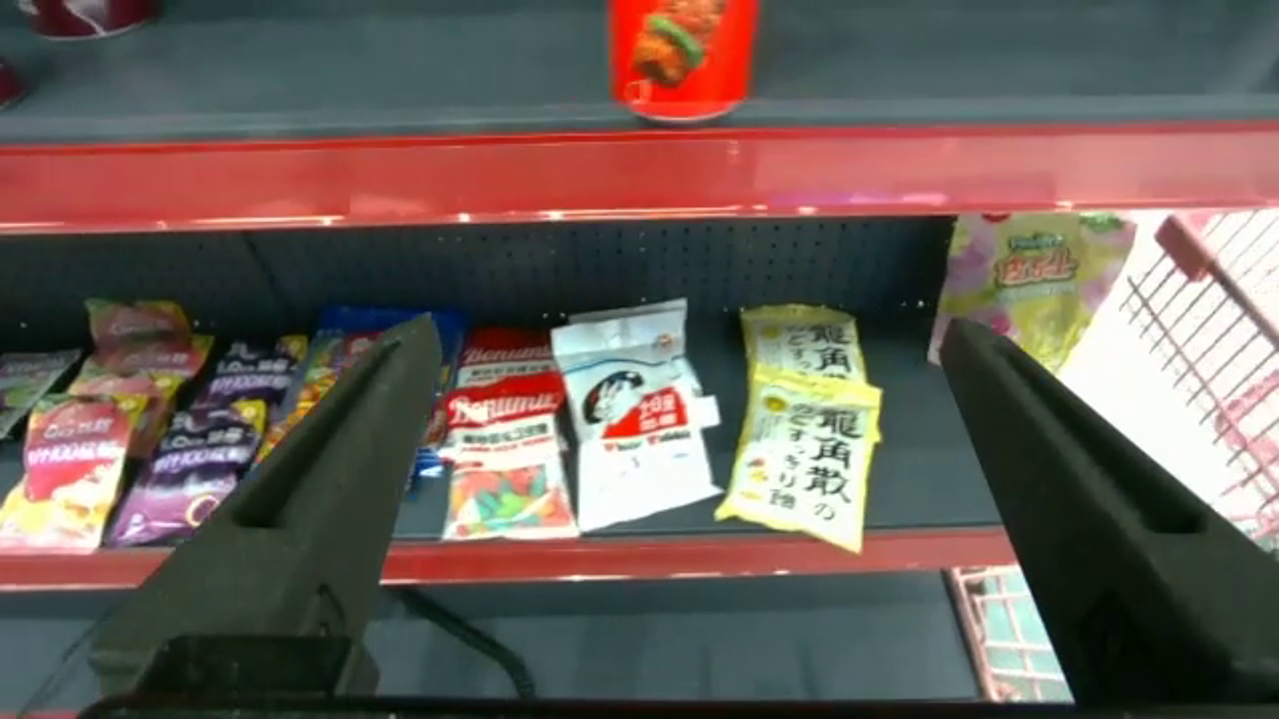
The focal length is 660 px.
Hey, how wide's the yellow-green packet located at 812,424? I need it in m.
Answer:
0.125 meters
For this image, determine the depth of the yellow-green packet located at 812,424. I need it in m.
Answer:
0.671 meters
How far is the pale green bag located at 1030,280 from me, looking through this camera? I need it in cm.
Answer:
66.9 centimeters
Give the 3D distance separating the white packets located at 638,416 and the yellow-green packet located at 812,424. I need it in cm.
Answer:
17.7 centimeters
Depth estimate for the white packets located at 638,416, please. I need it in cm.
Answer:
66.1 centimeters
